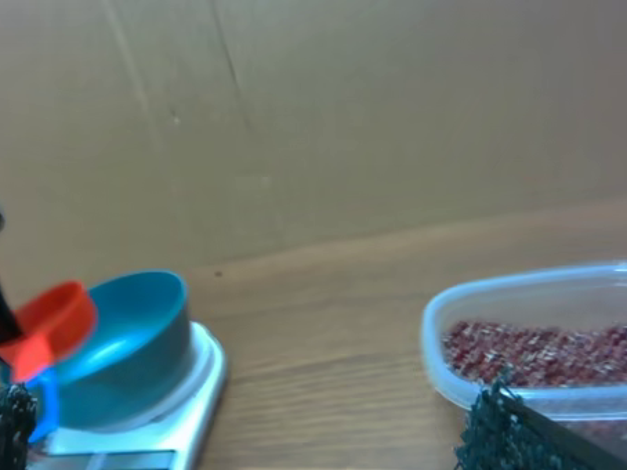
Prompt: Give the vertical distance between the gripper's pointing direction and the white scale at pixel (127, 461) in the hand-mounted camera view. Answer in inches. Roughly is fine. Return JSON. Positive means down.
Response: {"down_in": 9}

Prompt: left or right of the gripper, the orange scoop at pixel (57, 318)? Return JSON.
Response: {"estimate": "left"}

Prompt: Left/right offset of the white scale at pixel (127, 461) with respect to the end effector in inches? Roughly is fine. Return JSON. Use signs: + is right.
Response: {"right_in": -4}

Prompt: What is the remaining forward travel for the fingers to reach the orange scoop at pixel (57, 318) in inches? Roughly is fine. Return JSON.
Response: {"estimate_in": 6}

